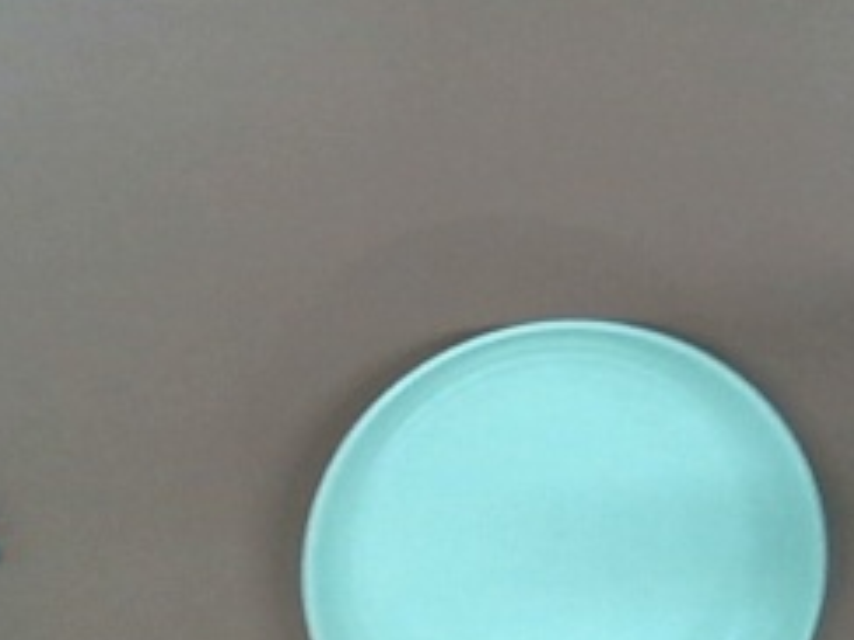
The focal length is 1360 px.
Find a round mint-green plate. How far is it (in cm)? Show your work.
Location: (565, 540)
Edge pixels: (306, 566), (824, 566)
Apparent size = 824 - 306 = 518 px
Actual size ~ 19.7 cm
Distance = focal length * actual size / apparent size = 1360 * 19.7 / 518 = 51.7 cm
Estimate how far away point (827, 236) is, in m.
0.52
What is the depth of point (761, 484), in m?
0.52
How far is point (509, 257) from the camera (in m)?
0.51
